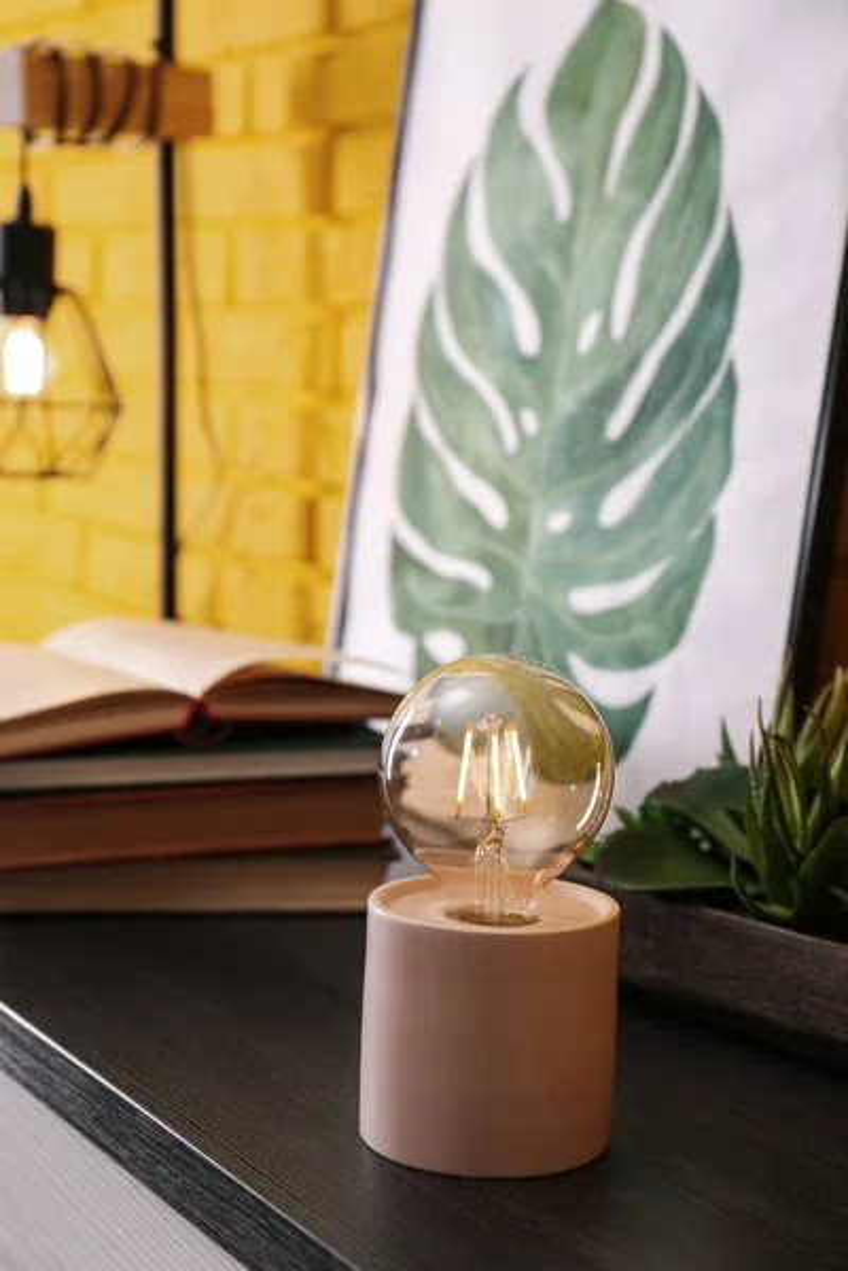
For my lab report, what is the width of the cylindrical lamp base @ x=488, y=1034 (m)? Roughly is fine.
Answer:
Around 0.10 m, I'd say.
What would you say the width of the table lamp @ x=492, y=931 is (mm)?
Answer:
I'd say 95 mm.
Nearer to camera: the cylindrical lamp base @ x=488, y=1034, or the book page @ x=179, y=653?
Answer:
The cylindrical lamp base.
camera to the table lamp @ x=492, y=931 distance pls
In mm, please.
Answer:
Around 1102 mm.
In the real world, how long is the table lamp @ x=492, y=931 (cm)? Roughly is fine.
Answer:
Approximately 20 cm.
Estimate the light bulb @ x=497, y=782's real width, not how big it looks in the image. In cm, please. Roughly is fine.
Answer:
Around 9 cm, I'd say.
